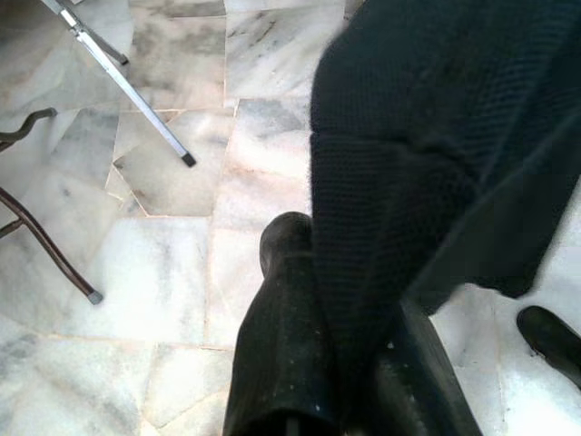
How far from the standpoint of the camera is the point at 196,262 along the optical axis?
833 mm

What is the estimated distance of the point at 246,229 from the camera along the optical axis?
0.837m

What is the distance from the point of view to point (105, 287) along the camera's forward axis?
85.5 centimetres

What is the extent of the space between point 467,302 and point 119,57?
1.121 metres

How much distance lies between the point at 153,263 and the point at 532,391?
30.82 inches

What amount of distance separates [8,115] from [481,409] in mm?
1450

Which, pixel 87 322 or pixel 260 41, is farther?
pixel 260 41

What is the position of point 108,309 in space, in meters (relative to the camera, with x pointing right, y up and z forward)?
(-0.420, -0.208, 0.834)

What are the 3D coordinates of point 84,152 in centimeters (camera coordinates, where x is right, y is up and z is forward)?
(-57.7, 18.1, 101.4)

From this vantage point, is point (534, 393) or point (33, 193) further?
point (33, 193)

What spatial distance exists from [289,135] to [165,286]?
1.495 feet

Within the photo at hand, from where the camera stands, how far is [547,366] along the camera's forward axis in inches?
24.59

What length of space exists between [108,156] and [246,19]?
0.556 metres

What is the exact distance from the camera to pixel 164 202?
2.969 feet

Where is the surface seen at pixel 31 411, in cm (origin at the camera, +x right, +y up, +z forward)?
(-56.1, -41.3, 78.9)

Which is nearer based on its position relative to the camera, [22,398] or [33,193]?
[22,398]

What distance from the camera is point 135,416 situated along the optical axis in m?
0.741

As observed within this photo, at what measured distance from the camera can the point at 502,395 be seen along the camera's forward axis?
0.622 m

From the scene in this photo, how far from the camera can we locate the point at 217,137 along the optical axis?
944 millimetres

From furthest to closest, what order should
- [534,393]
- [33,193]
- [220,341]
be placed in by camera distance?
[33,193]
[220,341]
[534,393]

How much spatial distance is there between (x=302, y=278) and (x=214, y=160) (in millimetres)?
885

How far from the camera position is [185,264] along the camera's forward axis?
83.6 centimetres

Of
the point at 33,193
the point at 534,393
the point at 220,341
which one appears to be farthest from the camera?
the point at 33,193
